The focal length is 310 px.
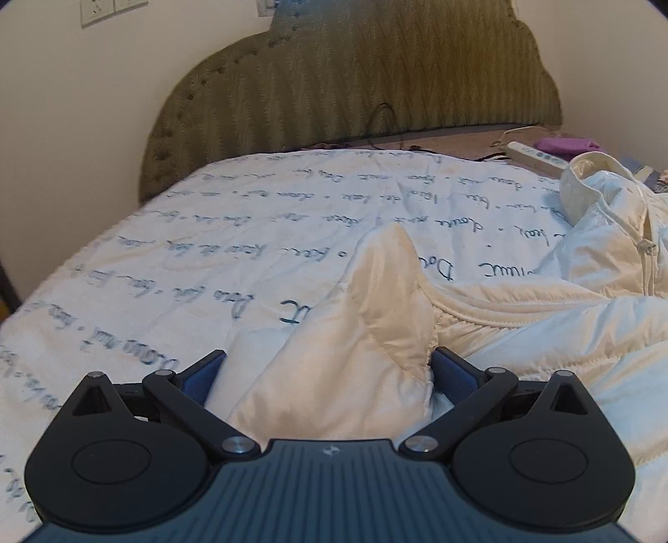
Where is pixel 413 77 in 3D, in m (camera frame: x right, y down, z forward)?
(0.258, -0.619, 0.804)

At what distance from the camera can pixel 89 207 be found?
0.587 m

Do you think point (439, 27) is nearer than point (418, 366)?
No

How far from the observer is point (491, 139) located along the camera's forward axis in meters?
0.905

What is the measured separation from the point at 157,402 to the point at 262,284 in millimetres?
156

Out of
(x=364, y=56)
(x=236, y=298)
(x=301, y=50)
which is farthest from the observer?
(x=364, y=56)

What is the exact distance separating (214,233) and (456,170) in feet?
1.067

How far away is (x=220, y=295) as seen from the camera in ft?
0.726

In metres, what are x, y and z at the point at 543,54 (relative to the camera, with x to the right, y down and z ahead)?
(1.168, -1.221, 1.073)

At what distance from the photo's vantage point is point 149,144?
0.583 metres

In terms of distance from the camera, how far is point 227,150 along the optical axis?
26.39 inches

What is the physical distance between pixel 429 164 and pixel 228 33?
1.983 feet

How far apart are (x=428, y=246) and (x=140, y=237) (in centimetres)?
30.8

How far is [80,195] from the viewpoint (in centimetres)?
56.2

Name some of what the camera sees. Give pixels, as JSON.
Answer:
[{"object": "hood", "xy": [593, 184]}]

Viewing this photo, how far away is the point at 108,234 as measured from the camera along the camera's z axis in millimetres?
334

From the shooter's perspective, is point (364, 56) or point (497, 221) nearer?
point (497, 221)

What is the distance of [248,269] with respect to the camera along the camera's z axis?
0.247m
